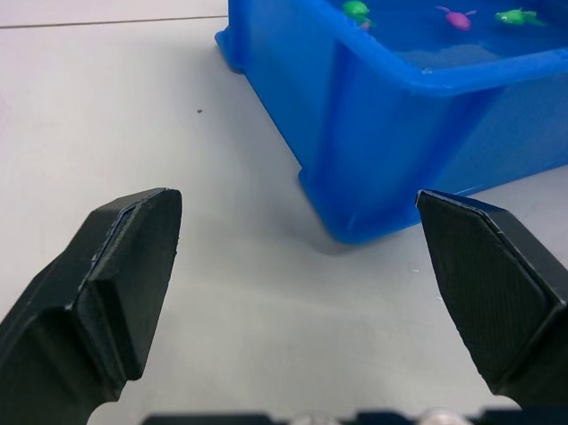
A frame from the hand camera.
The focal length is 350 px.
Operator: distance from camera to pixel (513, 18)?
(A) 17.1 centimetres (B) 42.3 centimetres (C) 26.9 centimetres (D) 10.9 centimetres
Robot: (C)
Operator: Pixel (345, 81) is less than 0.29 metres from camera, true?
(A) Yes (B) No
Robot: (A)
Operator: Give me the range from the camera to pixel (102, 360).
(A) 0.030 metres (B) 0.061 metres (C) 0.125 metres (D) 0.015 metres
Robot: (B)
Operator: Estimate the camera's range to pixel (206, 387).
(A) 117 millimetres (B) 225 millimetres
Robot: (A)
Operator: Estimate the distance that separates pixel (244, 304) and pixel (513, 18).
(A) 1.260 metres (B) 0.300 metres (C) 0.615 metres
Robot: (B)
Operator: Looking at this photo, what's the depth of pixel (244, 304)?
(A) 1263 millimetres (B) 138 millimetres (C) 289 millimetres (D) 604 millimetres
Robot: (B)
